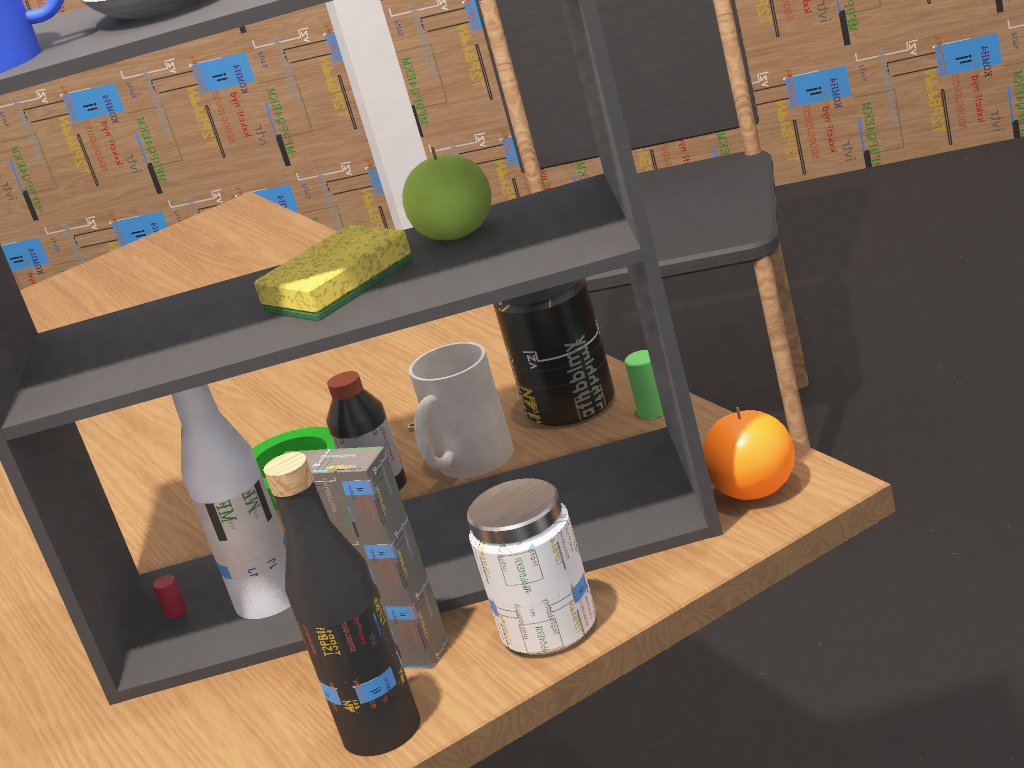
**Depth reading at the jar near column 556, row 354? [cm]**
157 cm.

**Depth reading at the mug near column 459, row 411? [cm]**
154 cm.

**Depth reading at the cylinder near column 643, row 385? [cm]**
157 cm.

